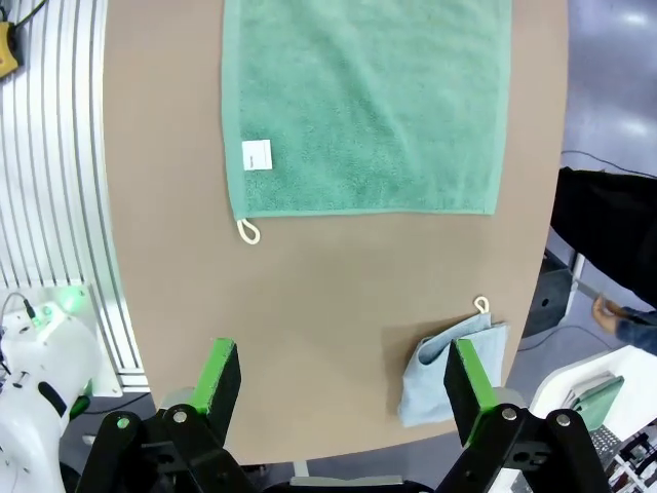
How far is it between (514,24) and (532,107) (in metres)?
0.117

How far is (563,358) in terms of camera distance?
2.043m

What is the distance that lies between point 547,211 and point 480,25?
28.7 centimetres

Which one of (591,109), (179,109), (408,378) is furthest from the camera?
(591,109)

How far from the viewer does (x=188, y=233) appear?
400 mm

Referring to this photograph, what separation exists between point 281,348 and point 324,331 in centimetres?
6.2

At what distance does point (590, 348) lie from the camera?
2.087 metres

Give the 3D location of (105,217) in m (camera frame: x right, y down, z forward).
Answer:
(-0.345, -0.059, 0.498)

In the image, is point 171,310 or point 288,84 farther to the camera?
point 171,310

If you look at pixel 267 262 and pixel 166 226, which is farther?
pixel 267 262

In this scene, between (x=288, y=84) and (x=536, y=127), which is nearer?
(x=288, y=84)

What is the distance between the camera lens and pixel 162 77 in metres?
0.331

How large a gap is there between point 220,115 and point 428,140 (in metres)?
0.236

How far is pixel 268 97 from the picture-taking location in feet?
1.189

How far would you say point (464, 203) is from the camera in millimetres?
455

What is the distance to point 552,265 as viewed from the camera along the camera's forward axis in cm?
120.7

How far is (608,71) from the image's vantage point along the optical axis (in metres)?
1.358

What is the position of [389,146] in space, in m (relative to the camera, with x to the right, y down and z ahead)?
(0.067, -0.123, 0.406)

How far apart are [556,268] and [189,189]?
1278mm

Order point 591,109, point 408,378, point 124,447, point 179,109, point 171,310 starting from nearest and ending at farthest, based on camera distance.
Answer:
point 124,447
point 179,109
point 171,310
point 408,378
point 591,109

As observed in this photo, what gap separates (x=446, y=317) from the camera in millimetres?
520

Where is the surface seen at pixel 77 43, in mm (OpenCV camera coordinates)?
(-372, -311, 392)

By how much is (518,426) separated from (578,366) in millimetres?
800
